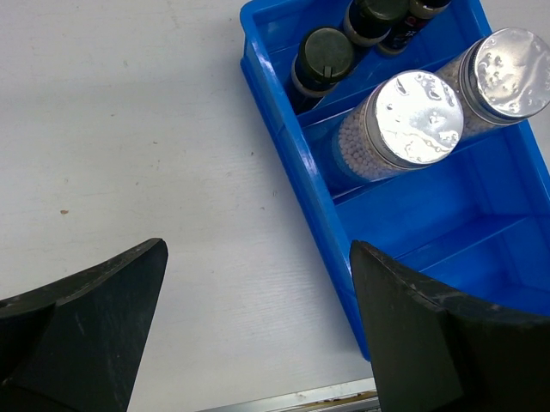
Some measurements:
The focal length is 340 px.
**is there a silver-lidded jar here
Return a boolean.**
True

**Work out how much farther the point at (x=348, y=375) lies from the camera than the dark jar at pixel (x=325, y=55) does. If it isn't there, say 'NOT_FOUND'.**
11.2 cm.

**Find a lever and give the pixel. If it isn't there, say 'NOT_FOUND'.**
NOT_FOUND

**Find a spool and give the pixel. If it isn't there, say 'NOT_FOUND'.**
NOT_FOUND

